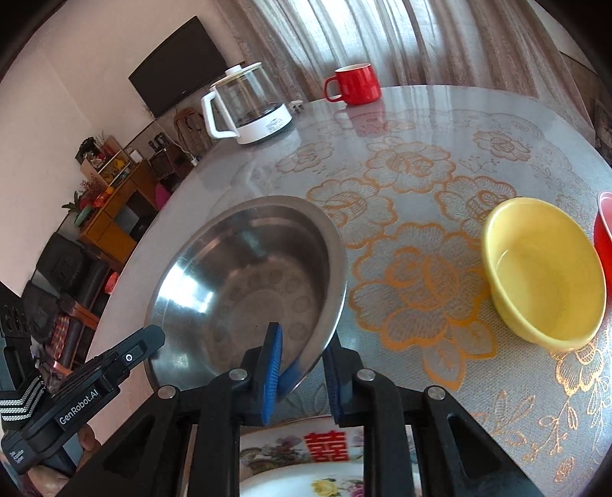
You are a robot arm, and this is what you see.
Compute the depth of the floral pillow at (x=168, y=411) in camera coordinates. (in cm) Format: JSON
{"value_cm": null}
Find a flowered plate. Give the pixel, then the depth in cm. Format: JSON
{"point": [306, 459], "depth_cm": 8.8}
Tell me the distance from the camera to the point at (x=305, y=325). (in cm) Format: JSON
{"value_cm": 16.3}
